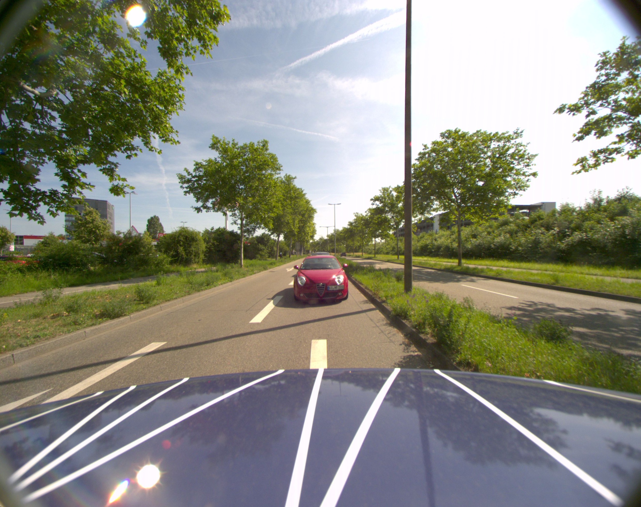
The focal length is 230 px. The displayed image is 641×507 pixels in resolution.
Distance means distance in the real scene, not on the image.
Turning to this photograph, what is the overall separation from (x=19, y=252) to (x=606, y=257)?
37050 mm

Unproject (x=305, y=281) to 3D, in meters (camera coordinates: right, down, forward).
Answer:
(-0.48, 0.77, 6.77)

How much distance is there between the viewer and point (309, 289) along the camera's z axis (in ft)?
21.3

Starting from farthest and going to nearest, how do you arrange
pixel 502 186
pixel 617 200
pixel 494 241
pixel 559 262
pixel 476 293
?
pixel 494 241 > pixel 617 200 > pixel 559 262 > pixel 502 186 > pixel 476 293

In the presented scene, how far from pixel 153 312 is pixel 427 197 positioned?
60.9 feet

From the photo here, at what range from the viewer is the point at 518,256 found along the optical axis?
84.1 feet

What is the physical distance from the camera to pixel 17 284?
956 centimetres

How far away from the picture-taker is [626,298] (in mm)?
7189

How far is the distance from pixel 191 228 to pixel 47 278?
1101cm

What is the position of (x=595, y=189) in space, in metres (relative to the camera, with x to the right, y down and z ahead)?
(29.60, -7.16, 24.33)

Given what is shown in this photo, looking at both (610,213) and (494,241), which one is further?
(494,241)

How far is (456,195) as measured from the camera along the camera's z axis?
62.5ft

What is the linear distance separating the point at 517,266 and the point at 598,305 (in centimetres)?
1612

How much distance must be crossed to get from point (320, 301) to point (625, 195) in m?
34.0

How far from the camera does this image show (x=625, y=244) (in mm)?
16022

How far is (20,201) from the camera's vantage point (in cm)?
604

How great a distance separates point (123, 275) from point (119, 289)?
5479 millimetres

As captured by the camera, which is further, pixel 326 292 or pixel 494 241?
pixel 494 241

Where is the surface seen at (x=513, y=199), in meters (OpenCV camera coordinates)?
(15.07, -4.43, 17.66)

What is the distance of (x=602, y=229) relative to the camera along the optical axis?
1806cm

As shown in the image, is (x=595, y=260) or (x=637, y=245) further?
(x=595, y=260)

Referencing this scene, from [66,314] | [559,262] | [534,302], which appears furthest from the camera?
[559,262]

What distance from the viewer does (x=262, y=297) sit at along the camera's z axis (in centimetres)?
861
